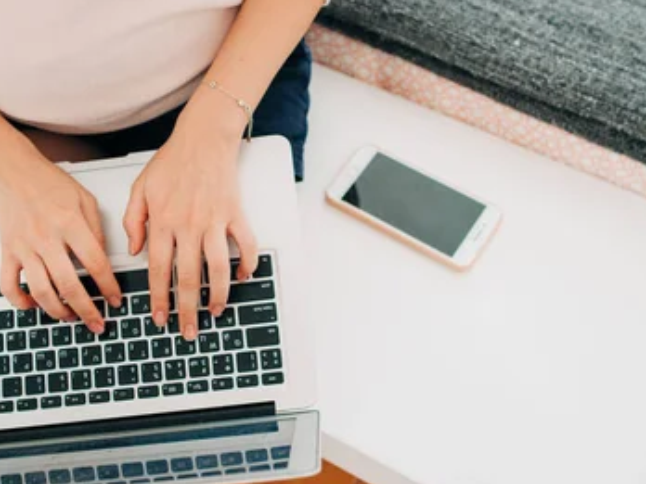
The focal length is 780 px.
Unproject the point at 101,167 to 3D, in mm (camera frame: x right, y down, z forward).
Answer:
(-211, -71, 728)

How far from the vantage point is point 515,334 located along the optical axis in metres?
0.79

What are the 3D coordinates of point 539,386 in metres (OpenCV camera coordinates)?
(0.21, 0.14, 0.76)

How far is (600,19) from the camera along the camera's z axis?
91 cm

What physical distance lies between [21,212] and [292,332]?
0.26 meters

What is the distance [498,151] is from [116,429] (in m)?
0.54

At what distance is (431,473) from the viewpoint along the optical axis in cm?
71

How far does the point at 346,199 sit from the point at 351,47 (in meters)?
0.21

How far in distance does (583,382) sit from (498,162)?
27cm

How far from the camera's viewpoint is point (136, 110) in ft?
2.48

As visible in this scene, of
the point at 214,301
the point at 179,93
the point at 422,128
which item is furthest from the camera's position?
the point at 422,128

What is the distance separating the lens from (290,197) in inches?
27.9

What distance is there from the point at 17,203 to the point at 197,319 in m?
0.19

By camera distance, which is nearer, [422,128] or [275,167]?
[275,167]

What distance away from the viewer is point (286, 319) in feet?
2.19

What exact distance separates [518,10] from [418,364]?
426 mm

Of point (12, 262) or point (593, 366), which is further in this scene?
point (593, 366)

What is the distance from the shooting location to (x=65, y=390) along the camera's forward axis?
2.12 ft

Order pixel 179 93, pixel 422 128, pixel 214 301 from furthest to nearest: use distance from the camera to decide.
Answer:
pixel 422 128 → pixel 179 93 → pixel 214 301

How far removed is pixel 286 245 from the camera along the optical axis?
689 mm

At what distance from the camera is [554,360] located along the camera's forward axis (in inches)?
30.7

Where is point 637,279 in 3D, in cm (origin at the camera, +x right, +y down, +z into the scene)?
(33, 4, 84)

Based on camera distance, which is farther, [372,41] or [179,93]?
[372,41]
